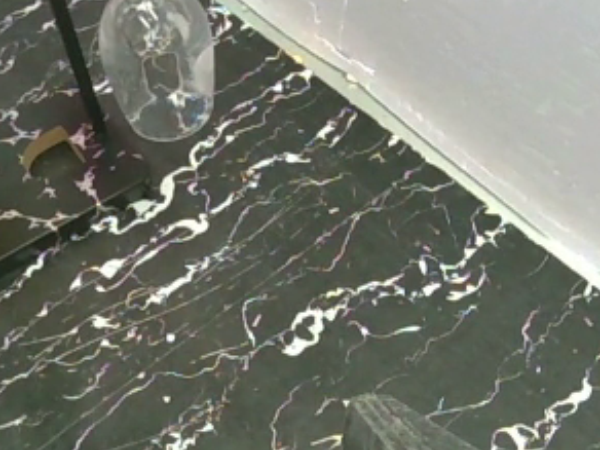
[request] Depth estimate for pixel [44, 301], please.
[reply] About 60.4 centimetres.
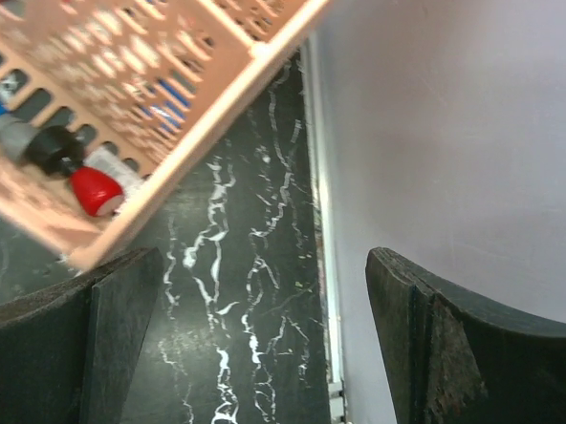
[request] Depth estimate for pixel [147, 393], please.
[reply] About 34.8 centimetres.
